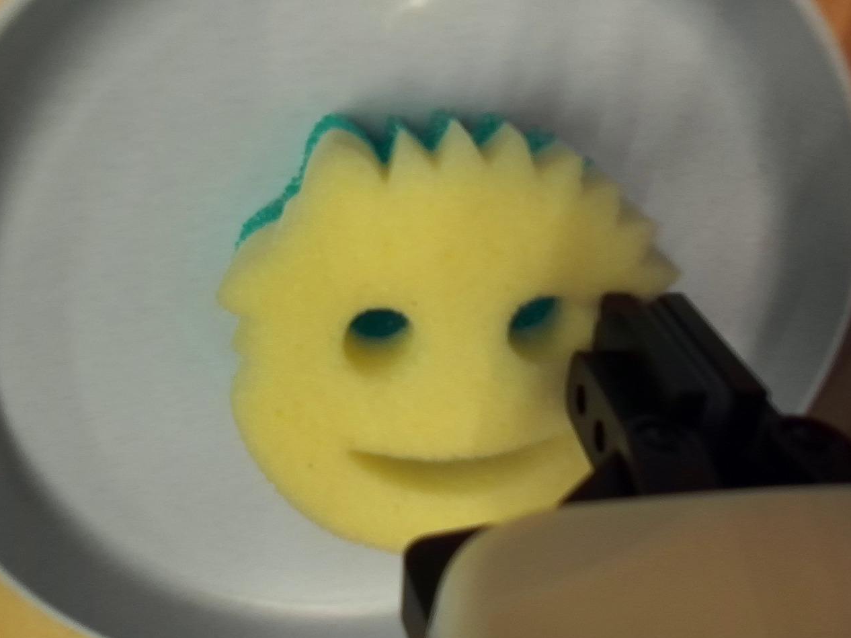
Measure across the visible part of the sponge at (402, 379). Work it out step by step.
Physical size ≈ 9.9 cm
Edge pixels: (333, 533), (516, 128)
Size in pixels = √((516 − 333)² + (533 − 128)²) = 444 px
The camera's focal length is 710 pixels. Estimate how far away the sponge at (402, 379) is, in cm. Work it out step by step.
Distance from the camera = focal length × physical size ÷ size in pixels = 710 × 9.9 ÷ 444 = 15.8 cm
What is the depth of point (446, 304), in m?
0.15
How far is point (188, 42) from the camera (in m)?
0.15
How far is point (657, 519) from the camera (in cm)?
7.6
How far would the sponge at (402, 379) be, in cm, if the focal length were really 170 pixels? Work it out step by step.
Distance from the camera = focal length × physical size ÷ size in pixels = 170 × 9.9 ÷ 444 = 3.8 cm
